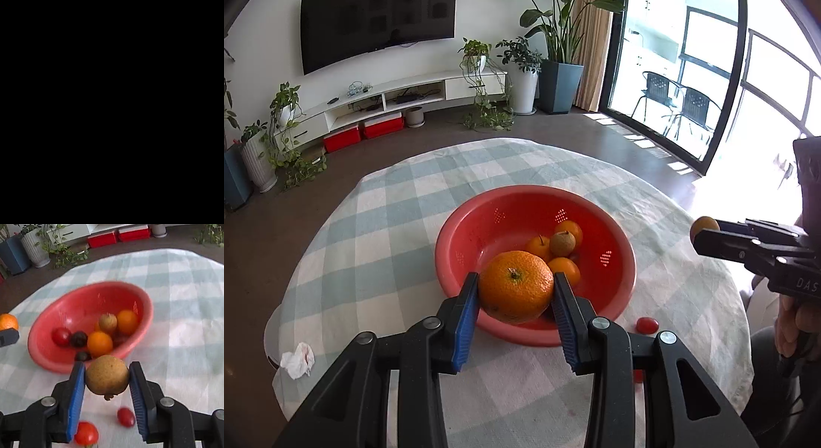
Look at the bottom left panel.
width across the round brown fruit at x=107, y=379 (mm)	29
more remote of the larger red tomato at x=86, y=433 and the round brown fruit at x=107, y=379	larger red tomato
